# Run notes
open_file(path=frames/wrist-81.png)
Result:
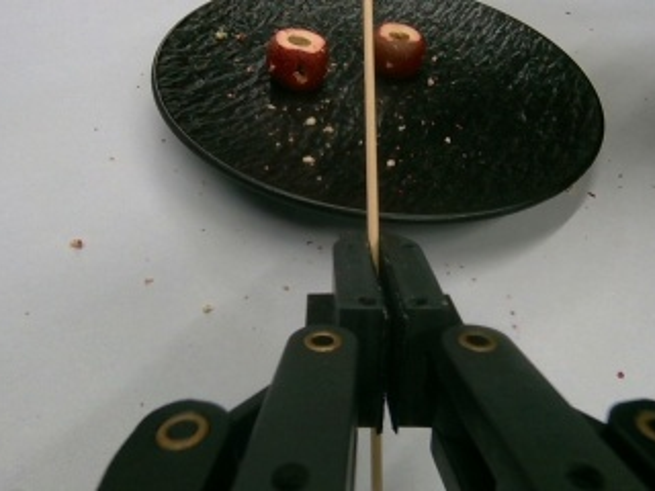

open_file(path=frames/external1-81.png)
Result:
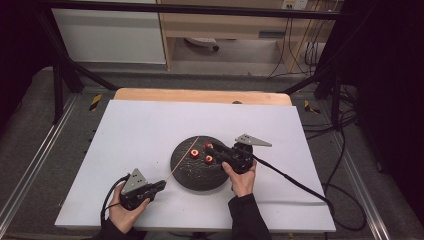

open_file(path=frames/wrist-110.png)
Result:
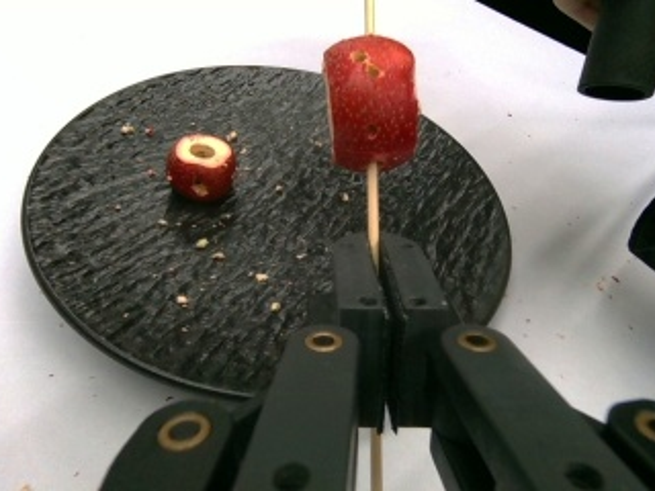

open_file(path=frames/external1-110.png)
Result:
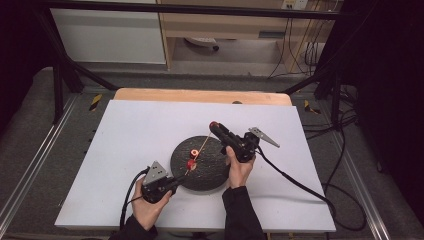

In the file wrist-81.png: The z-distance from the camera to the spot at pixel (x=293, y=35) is 211 mm.
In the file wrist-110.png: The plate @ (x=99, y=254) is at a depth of 164 mm.
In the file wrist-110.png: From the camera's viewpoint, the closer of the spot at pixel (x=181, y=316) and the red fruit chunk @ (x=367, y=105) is the red fruit chunk @ (x=367, y=105).
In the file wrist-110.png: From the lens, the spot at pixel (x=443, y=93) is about 335 mm away.
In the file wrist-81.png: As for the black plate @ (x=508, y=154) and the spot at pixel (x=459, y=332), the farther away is the black plate @ (x=508, y=154).
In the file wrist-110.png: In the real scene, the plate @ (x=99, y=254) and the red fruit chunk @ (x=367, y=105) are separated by 126 mm, point to point.
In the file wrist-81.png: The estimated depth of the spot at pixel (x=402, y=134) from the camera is 201 mm.
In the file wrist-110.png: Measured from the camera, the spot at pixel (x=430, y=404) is 73 mm away.
